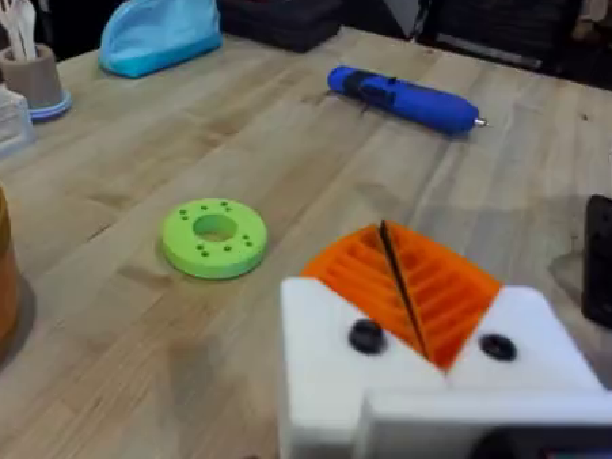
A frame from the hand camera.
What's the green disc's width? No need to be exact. 3 inches.
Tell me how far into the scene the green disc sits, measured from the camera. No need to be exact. 17 inches.
